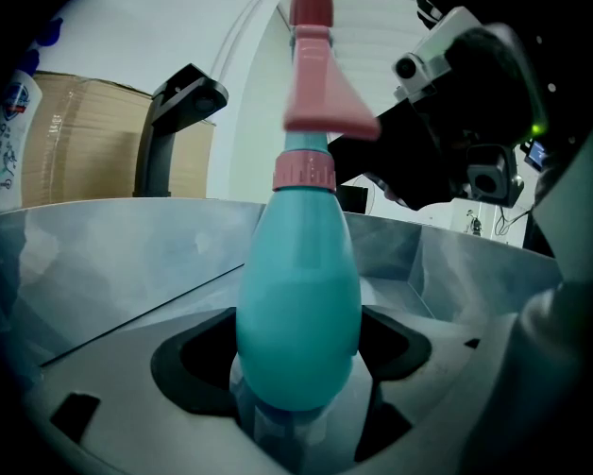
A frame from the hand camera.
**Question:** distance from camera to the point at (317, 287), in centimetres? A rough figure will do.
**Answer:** Depth: 6cm.

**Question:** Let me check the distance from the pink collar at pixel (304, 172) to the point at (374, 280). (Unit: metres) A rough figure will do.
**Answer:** It's about 0.27m.

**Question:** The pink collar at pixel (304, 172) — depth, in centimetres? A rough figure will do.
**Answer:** Approximately 7cm.

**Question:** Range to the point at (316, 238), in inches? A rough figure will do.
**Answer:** Depth: 3in.

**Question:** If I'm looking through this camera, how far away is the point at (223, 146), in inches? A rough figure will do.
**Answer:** It's 13in away.

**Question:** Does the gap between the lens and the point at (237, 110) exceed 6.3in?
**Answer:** yes

